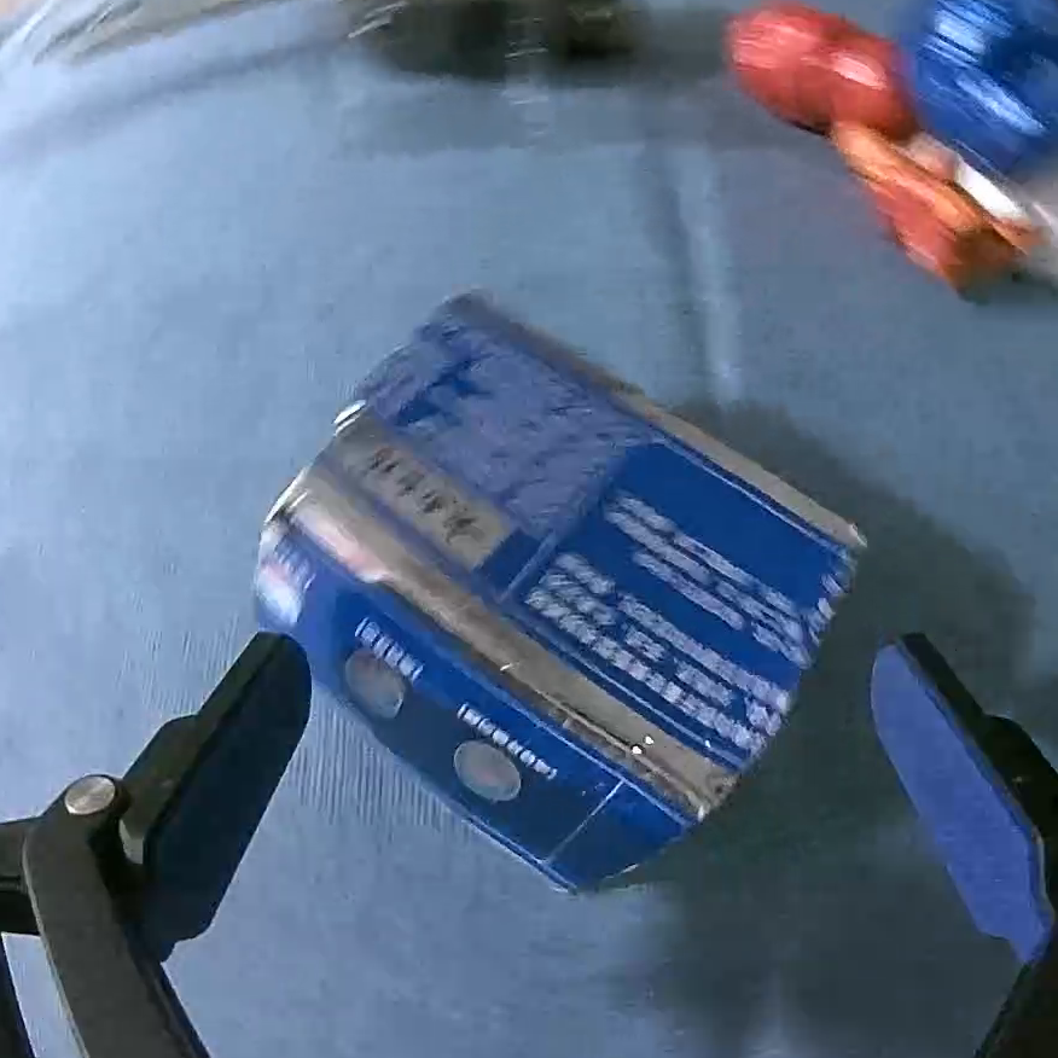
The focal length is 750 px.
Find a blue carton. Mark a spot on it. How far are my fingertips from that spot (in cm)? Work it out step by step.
Where the fingertips would meet: pixel (581, 626), depth ≈ 13.1 cm
Blue carton: pixel (557, 597), depth ≈ 10.4 cm
Ahead = object depth − fingertip depth = 10.4 − 13.1 = -2.7 cm
Right of the fingertips ≈ -0.3 cm
Down from the fingertips ≈ -1.1 cm
Distance = √(ahead² + right² + down²) = √((-2.7)² + (-0.3)² + (-1.1)²) = 2.9 cm
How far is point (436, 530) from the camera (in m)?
0.11
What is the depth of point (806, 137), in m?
0.26
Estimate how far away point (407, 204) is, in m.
0.21
